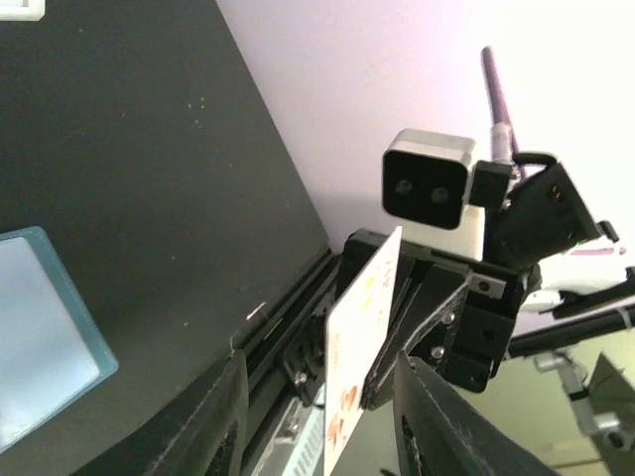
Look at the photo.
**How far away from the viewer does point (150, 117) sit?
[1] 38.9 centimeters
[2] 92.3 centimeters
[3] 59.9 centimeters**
[1]

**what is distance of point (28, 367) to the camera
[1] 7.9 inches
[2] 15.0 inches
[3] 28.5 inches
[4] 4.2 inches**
[1]

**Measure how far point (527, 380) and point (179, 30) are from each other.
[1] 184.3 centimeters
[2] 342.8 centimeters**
[2]

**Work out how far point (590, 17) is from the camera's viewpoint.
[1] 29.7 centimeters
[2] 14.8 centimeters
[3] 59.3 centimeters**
[3]

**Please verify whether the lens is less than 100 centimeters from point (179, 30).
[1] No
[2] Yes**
[2]

